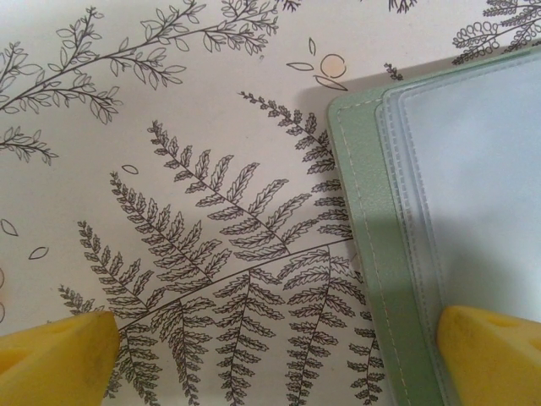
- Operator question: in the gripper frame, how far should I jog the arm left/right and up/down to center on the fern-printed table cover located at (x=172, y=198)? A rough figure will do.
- left 3 centimetres and up 3 centimetres
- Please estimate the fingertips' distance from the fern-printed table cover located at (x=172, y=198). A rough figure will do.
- around 5 centimetres
